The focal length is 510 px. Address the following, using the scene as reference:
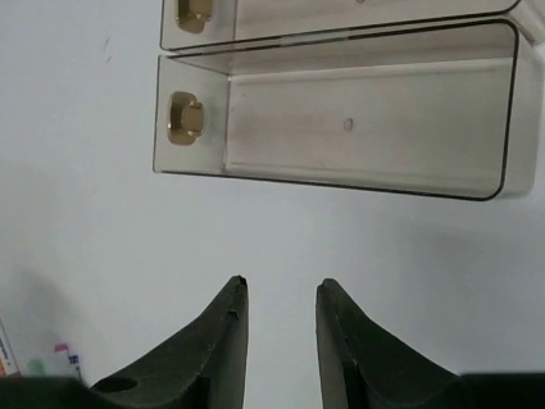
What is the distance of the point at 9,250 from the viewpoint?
62.9 cm

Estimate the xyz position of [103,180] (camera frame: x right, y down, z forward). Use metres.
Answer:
(-0.165, -0.024, 0.499)

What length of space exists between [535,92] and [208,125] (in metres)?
0.222

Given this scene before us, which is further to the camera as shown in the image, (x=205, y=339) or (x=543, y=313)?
(x=543, y=313)

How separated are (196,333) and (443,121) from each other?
0.229 m

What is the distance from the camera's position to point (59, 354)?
0.555 meters

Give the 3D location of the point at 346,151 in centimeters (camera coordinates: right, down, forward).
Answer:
(4.8, -3.4, 32.5)

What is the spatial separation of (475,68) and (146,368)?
0.832 feet

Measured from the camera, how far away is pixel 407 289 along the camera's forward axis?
300 millimetres

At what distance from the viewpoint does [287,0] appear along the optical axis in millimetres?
353

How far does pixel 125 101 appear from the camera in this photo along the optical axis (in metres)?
0.476

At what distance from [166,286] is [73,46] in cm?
27.5

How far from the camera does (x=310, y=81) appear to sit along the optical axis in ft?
1.125

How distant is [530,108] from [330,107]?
131 millimetres

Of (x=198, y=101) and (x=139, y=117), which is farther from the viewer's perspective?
(x=139, y=117)

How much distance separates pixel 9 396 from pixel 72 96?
21.59 inches

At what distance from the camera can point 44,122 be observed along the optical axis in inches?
22.48

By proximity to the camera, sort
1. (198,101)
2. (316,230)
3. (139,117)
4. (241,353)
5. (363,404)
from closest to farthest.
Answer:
(363,404) → (241,353) → (316,230) → (198,101) → (139,117)

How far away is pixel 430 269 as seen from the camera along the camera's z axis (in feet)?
0.955

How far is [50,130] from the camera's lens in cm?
56.1

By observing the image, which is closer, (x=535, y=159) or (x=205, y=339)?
(x=205, y=339)

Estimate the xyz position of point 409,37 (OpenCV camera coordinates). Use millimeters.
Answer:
(67, -82, 246)

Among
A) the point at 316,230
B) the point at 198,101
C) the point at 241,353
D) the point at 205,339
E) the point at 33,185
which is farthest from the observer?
the point at 33,185
